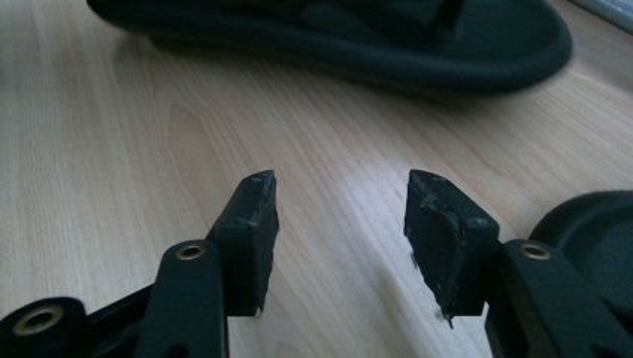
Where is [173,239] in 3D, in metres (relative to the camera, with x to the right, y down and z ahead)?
(-0.072, 0.031, 0.165)

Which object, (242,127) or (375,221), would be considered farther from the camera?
(242,127)

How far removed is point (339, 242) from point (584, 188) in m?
0.12

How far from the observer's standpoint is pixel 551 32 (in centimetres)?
17.3

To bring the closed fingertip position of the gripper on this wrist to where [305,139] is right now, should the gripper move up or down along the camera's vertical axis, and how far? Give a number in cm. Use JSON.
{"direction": "up", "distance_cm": 2.9}

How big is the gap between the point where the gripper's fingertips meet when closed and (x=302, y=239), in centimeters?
5.2

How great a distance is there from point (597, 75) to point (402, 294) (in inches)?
6.56

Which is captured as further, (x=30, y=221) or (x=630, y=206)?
(x=30, y=221)

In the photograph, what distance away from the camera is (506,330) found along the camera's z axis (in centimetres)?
6.5

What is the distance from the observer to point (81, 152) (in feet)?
0.66

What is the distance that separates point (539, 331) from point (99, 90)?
10.76 inches

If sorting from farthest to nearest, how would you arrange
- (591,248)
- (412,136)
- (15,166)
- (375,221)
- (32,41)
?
(32,41)
(15,166)
(412,136)
(375,221)
(591,248)

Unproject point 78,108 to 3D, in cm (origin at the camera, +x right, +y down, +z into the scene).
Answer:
(-16.4, -4.9, 22.2)

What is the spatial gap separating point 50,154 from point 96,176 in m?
0.04

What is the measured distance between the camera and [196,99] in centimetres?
21.1

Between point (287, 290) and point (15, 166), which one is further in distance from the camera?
point (15, 166)

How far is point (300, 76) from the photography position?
8.21 inches

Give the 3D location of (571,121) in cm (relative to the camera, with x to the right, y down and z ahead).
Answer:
(13.3, -3.0, 16.8)

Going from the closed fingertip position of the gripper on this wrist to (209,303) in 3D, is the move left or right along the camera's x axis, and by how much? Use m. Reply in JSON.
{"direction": "left", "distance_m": 0.027}

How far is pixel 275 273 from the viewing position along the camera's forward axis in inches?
5.90

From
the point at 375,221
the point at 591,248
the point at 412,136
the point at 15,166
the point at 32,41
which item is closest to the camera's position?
the point at 591,248

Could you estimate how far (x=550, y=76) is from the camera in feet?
0.52

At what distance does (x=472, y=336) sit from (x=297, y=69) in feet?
0.57

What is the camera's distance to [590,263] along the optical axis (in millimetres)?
116

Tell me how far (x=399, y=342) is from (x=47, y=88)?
287mm

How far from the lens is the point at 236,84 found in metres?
0.21

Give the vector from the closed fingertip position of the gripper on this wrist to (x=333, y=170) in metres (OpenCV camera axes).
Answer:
(0.001, -0.011, 0.060)
